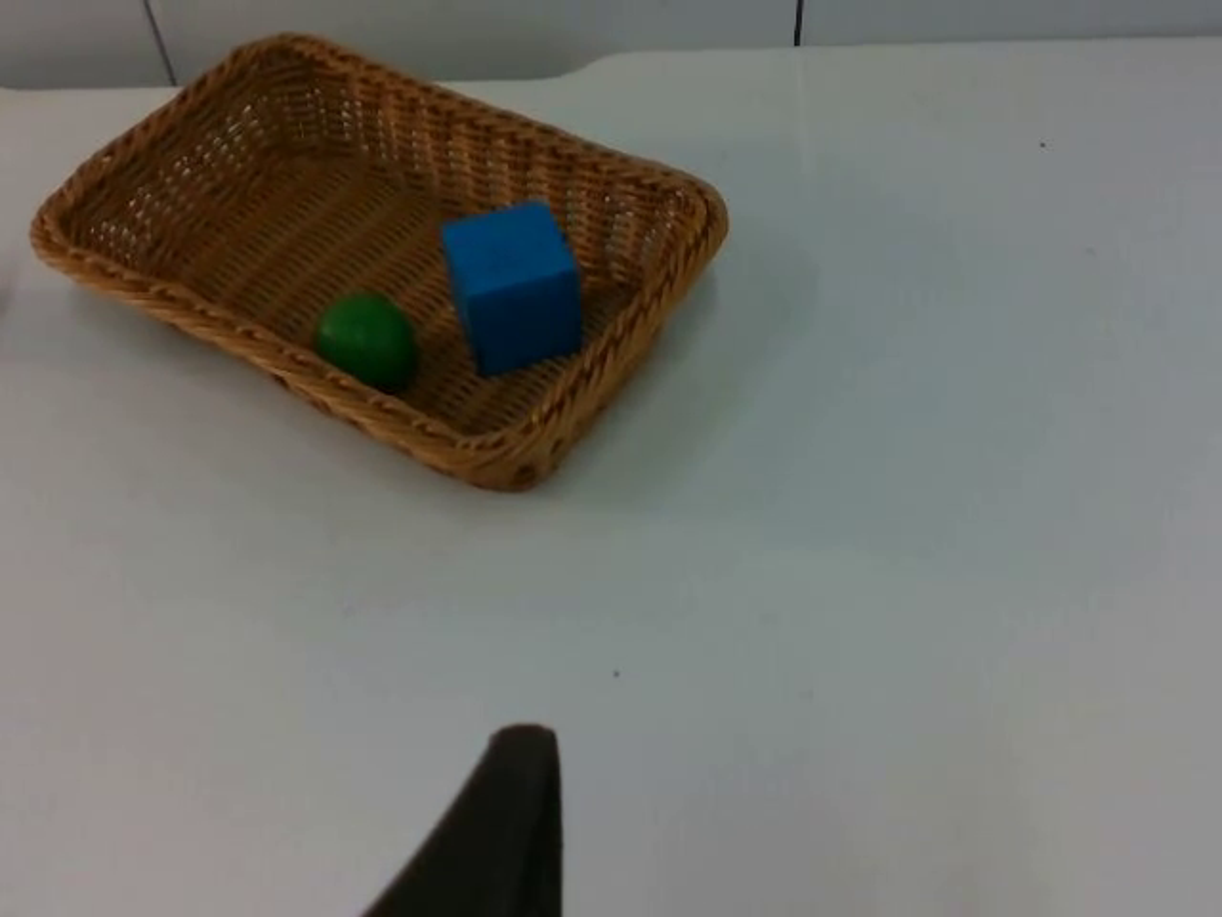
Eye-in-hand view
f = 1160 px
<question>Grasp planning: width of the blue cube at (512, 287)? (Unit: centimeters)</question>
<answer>roughly 5.6 cm</answer>
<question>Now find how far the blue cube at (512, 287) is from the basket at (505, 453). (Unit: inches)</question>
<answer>roughly 3.6 in</answer>
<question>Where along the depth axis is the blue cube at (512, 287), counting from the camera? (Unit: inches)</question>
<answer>roughly 19.5 in</answer>
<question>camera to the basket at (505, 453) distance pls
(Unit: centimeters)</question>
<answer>roughly 44.1 cm</answer>
